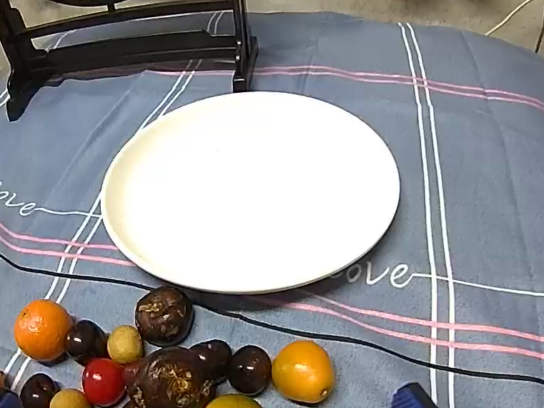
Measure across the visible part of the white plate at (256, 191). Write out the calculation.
True size: about 25.5 cm
Edge pixels: (102, 192), (399, 192)
Apparent size = 399 - 102 = 297 px
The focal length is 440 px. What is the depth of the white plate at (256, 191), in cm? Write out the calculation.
Depth = focal length * true size / apparent size = 440 * 25.5 / 297 = 37.8 cm
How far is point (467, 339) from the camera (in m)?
0.265
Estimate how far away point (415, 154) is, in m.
0.384
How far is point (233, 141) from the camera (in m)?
0.439
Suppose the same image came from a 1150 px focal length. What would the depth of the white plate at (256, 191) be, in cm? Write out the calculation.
Depth = focal length * true size / apparent size = 1150 * 25.5 / 297 = 98.7 cm
